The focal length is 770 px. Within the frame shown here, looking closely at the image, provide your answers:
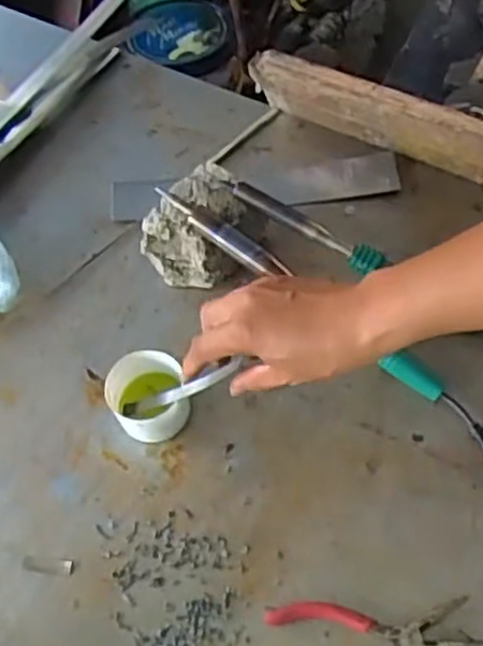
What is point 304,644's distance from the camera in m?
0.585

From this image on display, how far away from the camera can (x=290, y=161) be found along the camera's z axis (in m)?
0.826

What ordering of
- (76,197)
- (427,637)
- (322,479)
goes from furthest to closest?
1. (76,197)
2. (322,479)
3. (427,637)

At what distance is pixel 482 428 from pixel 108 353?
1.131 ft

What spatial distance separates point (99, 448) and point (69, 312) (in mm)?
145

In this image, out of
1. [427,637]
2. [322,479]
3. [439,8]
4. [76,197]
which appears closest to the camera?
[427,637]

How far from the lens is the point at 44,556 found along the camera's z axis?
0.635 metres

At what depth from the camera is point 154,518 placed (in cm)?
64.4

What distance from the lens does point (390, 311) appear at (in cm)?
49.9

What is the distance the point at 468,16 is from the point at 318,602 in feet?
2.983

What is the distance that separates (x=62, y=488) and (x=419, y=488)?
29.9 centimetres

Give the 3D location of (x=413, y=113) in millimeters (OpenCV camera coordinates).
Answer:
(164, -199, 722)

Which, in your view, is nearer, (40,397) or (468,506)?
(468,506)

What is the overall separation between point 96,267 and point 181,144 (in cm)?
17.4

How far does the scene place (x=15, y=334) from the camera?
744mm

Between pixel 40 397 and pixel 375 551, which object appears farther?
pixel 40 397

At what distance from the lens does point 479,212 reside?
76.4cm

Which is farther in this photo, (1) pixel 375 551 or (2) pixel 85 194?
(2) pixel 85 194

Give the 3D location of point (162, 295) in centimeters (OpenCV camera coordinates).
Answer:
(-7.7, -2.7, 75.0)

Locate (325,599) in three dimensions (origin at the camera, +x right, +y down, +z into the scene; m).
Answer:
(0.065, 0.212, 0.600)

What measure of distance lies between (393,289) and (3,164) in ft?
1.679

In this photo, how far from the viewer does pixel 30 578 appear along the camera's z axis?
62.7 cm

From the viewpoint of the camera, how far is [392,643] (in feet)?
1.878
